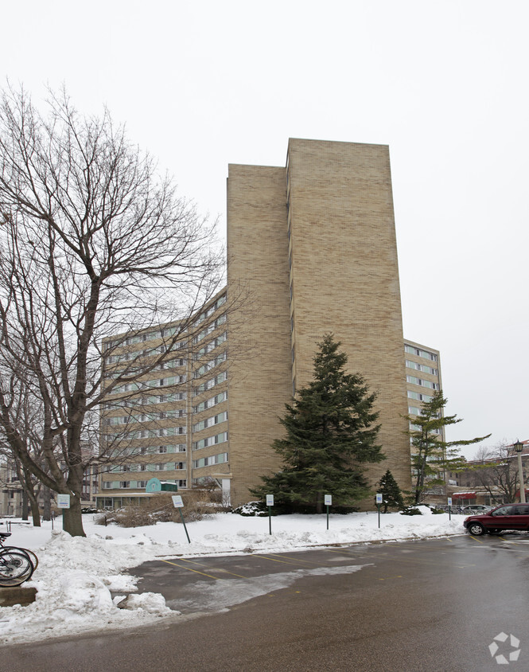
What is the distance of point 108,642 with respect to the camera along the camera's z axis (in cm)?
677

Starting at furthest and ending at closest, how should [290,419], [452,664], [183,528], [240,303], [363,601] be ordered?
1. [290,419]
2. [183,528]
3. [240,303]
4. [363,601]
5. [452,664]

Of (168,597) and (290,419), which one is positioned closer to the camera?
(168,597)

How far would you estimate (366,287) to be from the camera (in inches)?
1516

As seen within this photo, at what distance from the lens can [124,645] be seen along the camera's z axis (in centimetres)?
666

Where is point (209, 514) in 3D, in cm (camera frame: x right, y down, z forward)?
(-285, 926, 2802)

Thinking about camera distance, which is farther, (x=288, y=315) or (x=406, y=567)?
(x=288, y=315)

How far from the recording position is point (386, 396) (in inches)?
1435

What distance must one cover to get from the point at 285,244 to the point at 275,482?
19.3 meters

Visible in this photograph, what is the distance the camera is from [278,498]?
1152 inches

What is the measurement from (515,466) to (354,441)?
5378 cm

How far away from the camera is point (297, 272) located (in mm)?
37875

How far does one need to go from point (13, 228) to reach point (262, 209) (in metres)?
29.3

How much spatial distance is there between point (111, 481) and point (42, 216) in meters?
51.2

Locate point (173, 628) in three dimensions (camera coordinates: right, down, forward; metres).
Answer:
(-1.26, 4.05, 7.49)

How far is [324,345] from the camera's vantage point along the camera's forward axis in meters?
33.3

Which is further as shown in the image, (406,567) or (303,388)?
(303,388)

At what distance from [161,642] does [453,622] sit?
391 cm

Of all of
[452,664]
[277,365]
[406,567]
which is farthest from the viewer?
[277,365]

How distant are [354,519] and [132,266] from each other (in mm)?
17888

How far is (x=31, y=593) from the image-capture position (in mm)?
9305

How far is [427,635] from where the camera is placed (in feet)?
22.0

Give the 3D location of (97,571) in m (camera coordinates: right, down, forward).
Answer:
(-3.62, 5.10, 11.73)
